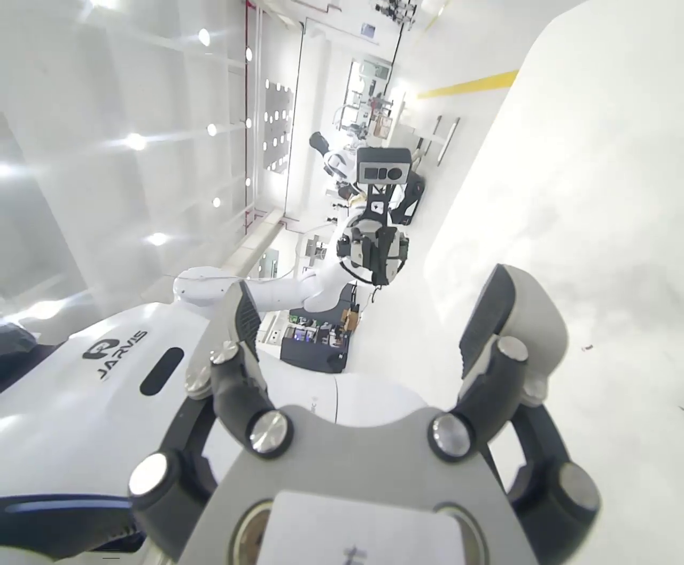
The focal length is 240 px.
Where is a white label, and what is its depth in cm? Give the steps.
Pixel: (310, 528)
Opposite edges: (266, 528), (459, 528)
Apparent span = 459 − 266 = 193 px
Real span ≈ 3.7 cm
Depth = focal length × real span / apparent span = 240 × 3.7 / 193 = 4.6 cm
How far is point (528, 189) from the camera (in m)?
0.392
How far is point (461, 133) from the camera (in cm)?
229.4
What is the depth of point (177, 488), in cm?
5.5
